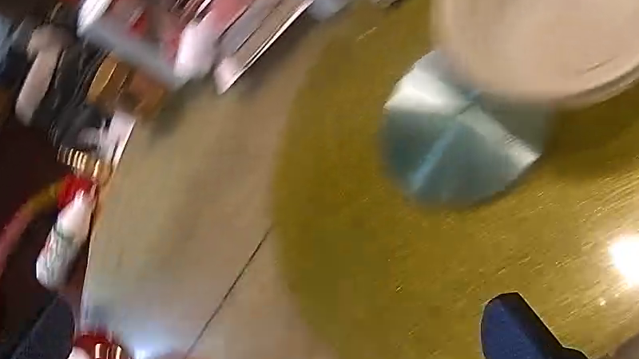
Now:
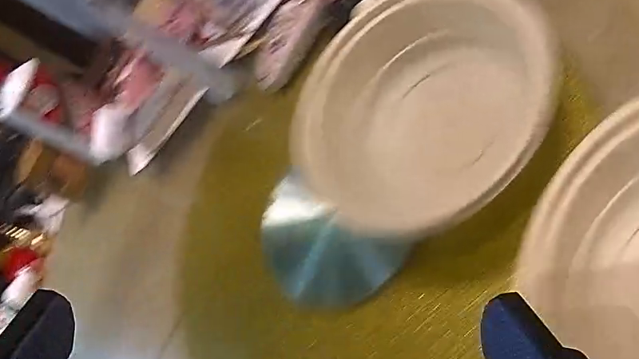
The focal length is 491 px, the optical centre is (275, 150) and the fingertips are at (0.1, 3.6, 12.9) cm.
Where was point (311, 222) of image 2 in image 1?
[438, 115]
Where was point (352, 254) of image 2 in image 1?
[482, 147]
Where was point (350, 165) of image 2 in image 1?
[488, 53]
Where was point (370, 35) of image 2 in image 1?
out of view
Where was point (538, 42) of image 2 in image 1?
out of view
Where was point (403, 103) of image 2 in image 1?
[533, 8]
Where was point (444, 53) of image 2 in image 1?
out of view
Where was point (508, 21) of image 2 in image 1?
out of view
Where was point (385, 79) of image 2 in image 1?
out of view
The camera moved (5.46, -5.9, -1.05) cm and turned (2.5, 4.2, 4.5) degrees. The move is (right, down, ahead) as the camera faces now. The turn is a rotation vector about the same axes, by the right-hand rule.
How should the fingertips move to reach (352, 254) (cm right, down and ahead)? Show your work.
In image 1: (482, 147)
Lens distortion: significant, but it mostly cancels in the depth
Without the rotation = (482, 147) rotated by (-2.5, -4.2, -4.5) degrees = (441, 154)
Parallax in y = 154 − 254 = -100 px
Pixels from centre = 154 − 150 = 4 px
Depth = (focal length × move down − pixels from centre × move ahead) / parallax = (491 × (-5.9) − 4 × (-1.05)) / (-100) = (-2896.9 − (-4.2)) / (-100) = -2892.7 / (-100) = 28.9 cm
Right of the camera ≈ 4.7 cm
Down from the camera ≈ 6.3 cm
From the fingertips = (right, down, depth) − fingertips = (4.7, 6.3, 28.9) − (0.1, 3.6, 12.9) = (4.6, 2.7, 16.0) cm
Between the fingers? no
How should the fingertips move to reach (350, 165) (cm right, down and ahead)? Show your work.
In image 1: (488, 53)
Lens distortion: too large to triangulate
Depth ≈ 27.8 cm
Right of the camera = (x − centre x) × depth / focal length = (350 − 275) × 27.8 / 491 = 4.2 cm
Down from the camera = (y − centre y) × depth / focal length = (165 − 150) × 27.8 / 491 = 0.8 cm
From the fingertips = (right, down, depth) − fingertips = (4.2, 0.8, 27.8) − (0.1, 3.6, 12.9) = (4.1, -2.8, 14.9) cm
Between the fingers? no
